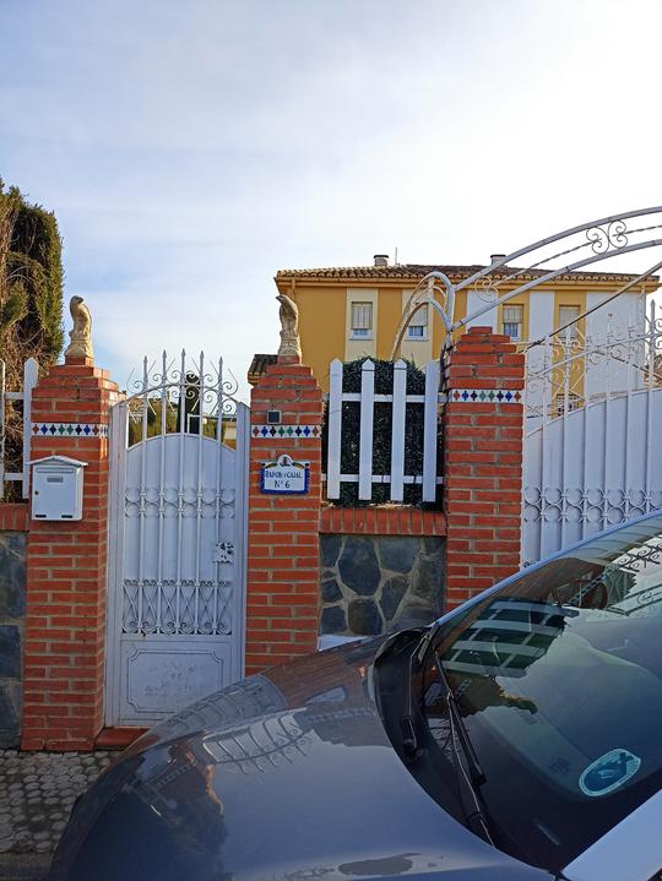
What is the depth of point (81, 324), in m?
4.125
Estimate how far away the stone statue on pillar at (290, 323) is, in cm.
411.7
